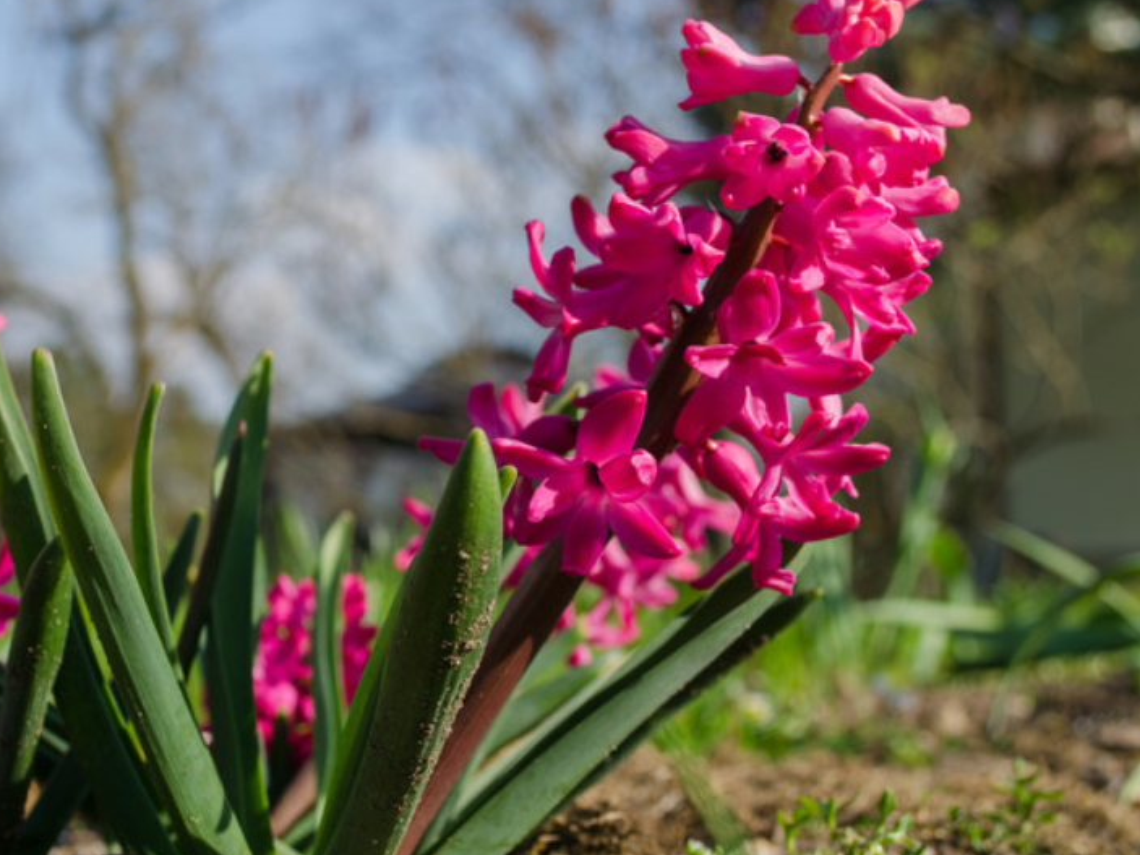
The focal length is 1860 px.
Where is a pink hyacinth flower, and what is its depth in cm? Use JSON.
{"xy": [761, 367], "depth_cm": 34.0}
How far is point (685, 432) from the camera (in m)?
0.345
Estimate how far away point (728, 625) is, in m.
0.388
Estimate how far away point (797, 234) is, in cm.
33.9
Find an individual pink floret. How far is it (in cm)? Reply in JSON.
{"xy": [865, 4], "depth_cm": 34.3}
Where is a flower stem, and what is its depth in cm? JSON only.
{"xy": [550, 573], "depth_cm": 36.1}
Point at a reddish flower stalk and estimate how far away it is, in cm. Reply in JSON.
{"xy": [753, 315], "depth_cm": 33.4}
